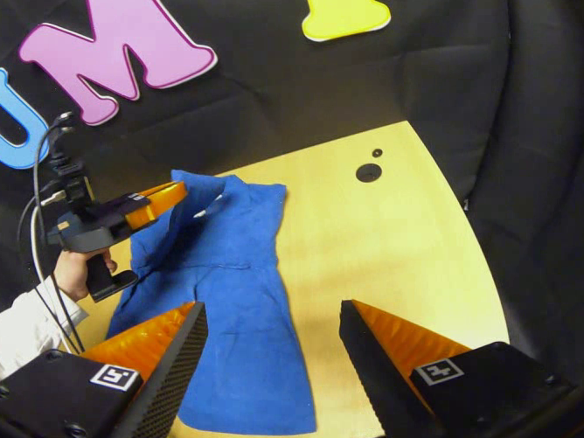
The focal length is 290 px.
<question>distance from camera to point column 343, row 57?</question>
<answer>The range from the camera to point column 343, row 57 is 425 millimeters.</answer>
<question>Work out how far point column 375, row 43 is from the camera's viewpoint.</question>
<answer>The camera depth at point column 375, row 43 is 400 millimeters.</answer>
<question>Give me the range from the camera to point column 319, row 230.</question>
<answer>From the lens, point column 319, row 230 is about 511 millimeters away.</answer>
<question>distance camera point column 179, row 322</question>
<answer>The z-distance from the camera to point column 179, row 322 is 120 millimeters.</answer>
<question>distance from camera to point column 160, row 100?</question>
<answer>The z-distance from the camera to point column 160, row 100 is 462 millimeters.</answer>
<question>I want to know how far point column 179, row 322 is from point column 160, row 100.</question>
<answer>From point column 179, row 322 to point column 160, row 100 it is 513 millimeters.</answer>
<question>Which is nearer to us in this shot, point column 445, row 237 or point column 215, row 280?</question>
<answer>Comparing point column 445, row 237 and point column 215, row 280, the smaller distance from the camera belongs to point column 445, row 237.</answer>
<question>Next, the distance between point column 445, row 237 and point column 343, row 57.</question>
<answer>The distance of point column 445, row 237 from point column 343, row 57 is about 394 millimeters.</answer>
